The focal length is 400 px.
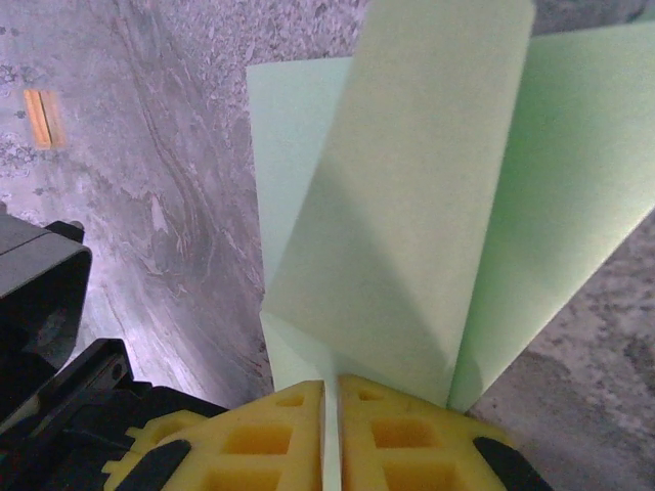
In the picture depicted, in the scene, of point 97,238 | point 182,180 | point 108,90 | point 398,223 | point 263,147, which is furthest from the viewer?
point 97,238

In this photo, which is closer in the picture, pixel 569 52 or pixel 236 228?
pixel 569 52

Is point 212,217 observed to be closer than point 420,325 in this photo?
No

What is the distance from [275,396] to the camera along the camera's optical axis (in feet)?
0.265

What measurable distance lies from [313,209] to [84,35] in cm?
23.8

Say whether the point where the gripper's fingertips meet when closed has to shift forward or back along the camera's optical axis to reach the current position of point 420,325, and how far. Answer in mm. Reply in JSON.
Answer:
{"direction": "back", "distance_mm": 22}

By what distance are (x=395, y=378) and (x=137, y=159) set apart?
178mm

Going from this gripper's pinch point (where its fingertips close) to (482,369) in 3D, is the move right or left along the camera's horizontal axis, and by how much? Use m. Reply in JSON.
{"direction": "right", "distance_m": 0.025}

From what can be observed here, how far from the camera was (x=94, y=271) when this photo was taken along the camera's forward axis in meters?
0.400

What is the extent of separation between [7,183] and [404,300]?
0.725m

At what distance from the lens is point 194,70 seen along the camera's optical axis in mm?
129

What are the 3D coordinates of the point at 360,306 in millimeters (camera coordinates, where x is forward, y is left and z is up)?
(81, -6, -12)

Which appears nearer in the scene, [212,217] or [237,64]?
[237,64]

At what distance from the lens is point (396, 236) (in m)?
0.071

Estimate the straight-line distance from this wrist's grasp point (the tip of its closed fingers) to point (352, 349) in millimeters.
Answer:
16

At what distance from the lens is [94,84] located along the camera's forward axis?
0.786 feet

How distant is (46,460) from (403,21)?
14.0 cm

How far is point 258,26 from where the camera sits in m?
0.097

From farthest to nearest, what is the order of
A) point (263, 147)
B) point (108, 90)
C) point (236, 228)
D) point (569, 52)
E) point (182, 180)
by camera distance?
point (108, 90)
point (182, 180)
point (236, 228)
point (263, 147)
point (569, 52)

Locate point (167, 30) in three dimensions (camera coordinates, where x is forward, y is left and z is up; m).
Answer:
(0.140, 0.057, 0.076)

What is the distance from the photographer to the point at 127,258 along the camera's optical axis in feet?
0.868

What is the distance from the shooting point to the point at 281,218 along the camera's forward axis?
0.104 metres

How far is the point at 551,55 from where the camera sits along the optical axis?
1.93 inches

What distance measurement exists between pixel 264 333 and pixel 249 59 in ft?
0.260

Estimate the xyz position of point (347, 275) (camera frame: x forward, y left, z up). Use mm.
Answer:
(82, -4, -6)

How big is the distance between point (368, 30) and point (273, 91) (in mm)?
34

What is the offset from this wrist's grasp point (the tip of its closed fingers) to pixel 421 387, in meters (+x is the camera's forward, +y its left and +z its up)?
(-0.018, -0.016, 0.009)
